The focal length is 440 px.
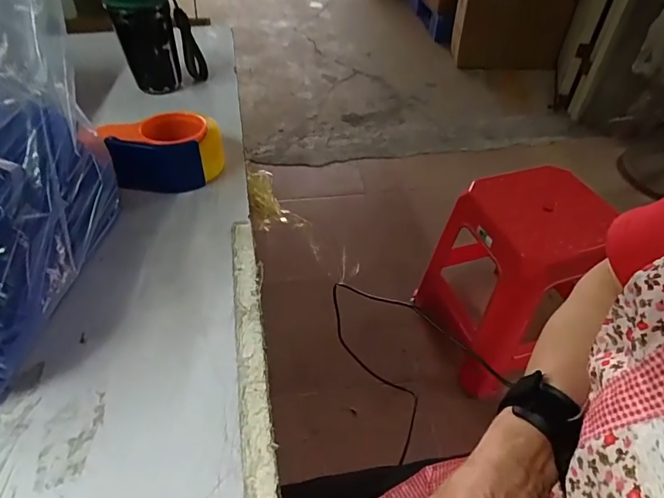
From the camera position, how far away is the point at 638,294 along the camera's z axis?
0.691 ft

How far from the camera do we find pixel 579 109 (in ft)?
6.85

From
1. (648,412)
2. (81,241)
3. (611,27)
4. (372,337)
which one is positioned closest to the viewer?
(648,412)

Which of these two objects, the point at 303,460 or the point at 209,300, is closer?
the point at 209,300

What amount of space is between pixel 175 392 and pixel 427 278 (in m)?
1.03

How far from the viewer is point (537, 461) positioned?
288 mm

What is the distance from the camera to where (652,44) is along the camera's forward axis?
1.74 meters

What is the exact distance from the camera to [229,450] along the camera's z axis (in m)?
0.33

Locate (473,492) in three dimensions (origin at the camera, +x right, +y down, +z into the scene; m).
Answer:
(0.085, 0.147, 0.268)

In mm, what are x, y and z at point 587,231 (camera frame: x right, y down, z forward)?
(554, -38, 956)

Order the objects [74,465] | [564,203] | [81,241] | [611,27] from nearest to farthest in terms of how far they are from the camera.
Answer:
[74,465] → [81,241] → [564,203] → [611,27]

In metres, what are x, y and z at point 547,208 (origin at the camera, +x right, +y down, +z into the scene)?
(0.499, -0.094, 1.018)

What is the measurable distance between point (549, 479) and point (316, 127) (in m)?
2.08

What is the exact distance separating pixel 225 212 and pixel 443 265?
0.90 metres

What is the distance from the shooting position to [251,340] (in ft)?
1.29

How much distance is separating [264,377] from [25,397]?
0.19m

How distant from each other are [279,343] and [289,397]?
14.1cm

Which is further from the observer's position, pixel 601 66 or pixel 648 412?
pixel 601 66

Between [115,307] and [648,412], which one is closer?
[648,412]

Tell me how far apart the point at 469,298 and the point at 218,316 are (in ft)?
3.68

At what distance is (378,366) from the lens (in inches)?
50.81

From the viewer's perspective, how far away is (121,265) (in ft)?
1.49

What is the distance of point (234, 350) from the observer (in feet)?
1.27
